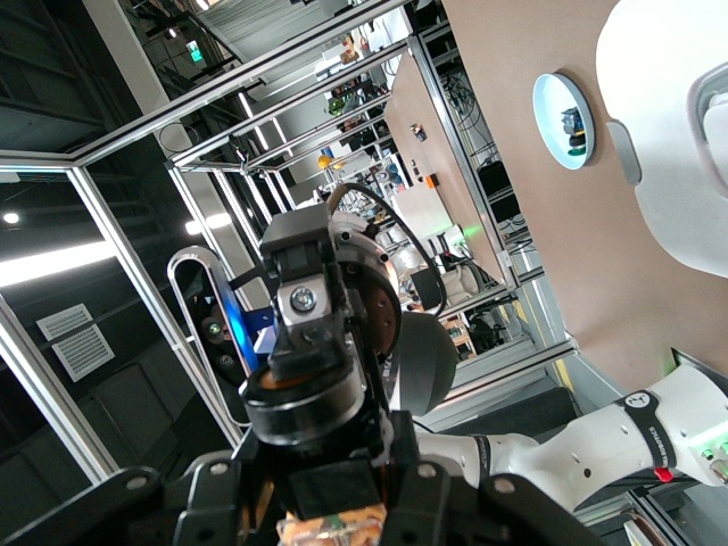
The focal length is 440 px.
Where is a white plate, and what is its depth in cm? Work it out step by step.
Location: (557, 93)
Edges: (549, 74), (580, 167)
Size in the image = √((580 - 549)² + (167 - 74)²) = 98 px
Real size ≈ 17.7 cm
Depth = focal length × real size / size in the image = 440 × 17.7 / 98 = 79.5 cm
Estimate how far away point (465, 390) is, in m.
1.413
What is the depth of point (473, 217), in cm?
210.8
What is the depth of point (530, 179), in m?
1.139
